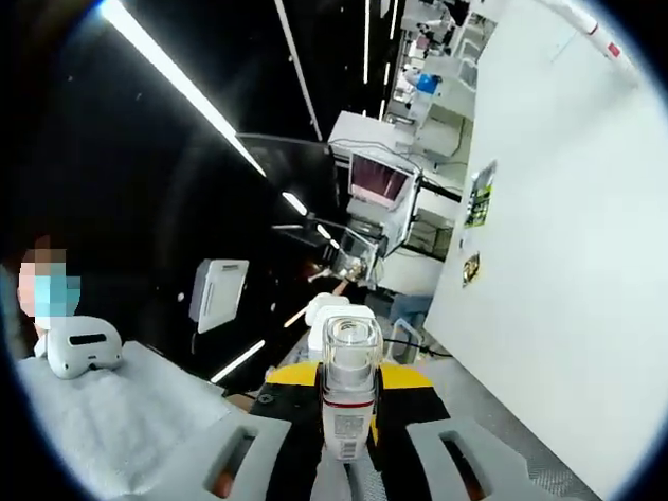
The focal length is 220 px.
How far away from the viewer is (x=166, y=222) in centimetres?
185.5

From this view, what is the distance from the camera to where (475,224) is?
0.417 m

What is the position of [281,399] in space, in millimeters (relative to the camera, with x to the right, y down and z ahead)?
(-21, 55, 68)

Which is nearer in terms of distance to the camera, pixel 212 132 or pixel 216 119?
pixel 216 119

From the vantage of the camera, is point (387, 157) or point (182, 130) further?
point (182, 130)

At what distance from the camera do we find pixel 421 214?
1.904 metres

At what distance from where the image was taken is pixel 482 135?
47.5 centimetres

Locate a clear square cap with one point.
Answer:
[350, 352]

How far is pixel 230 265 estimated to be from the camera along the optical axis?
2723 millimetres

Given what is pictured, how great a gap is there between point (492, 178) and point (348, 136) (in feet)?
14.971

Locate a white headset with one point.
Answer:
(82,352)

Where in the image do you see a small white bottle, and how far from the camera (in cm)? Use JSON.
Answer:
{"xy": [347, 415], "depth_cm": 9.7}

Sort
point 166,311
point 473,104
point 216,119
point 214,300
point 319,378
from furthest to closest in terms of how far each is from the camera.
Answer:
point 214,300, point 166,311, point 473,104, point 216,119, point 319,378

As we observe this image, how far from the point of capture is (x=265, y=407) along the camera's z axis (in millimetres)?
63

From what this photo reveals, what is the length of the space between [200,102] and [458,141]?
11.311ft

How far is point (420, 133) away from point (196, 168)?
3.180 meters

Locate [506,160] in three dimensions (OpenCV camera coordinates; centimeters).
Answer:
(34.1, -18.8, 32.4)

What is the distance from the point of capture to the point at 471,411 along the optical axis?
203mm

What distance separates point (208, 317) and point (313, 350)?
292.8 cm

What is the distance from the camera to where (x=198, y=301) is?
93.08 inches
